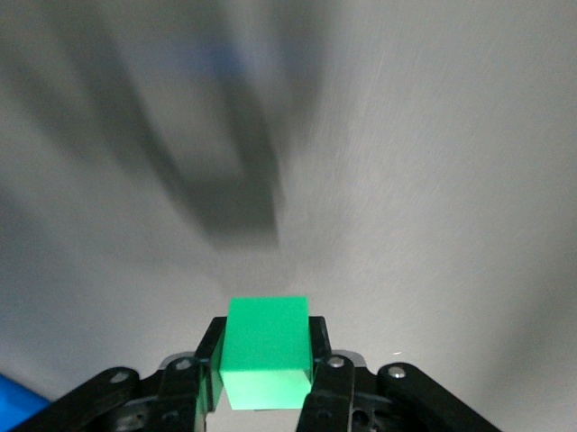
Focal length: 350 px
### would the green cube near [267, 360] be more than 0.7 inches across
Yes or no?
Yes

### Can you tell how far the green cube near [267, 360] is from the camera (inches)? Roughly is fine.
5 inches

